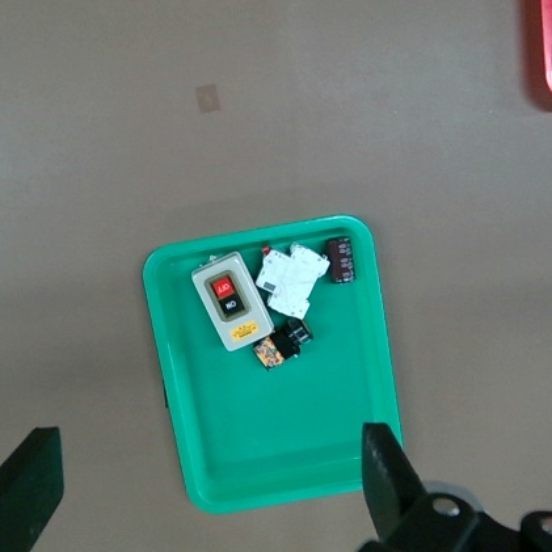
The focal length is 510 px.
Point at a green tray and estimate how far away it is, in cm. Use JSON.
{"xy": [264, 437], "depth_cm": 62.8}
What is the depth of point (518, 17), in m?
0.573
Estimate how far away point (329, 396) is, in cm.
62.1
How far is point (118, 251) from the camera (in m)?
0.601
